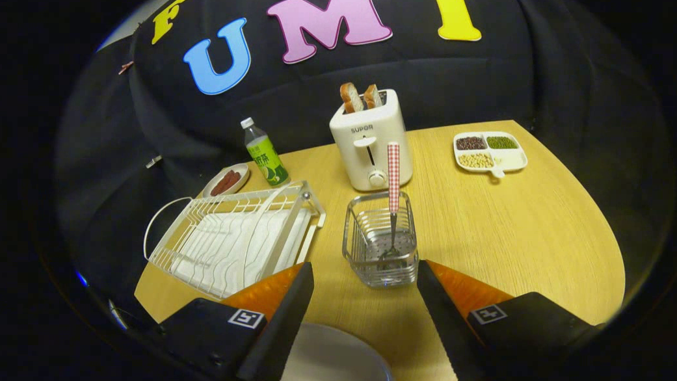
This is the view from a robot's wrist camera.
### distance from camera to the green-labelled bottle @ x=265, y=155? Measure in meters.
0.473

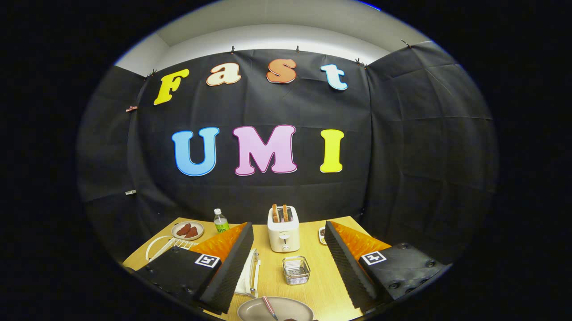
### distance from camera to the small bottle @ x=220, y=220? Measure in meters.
0.520

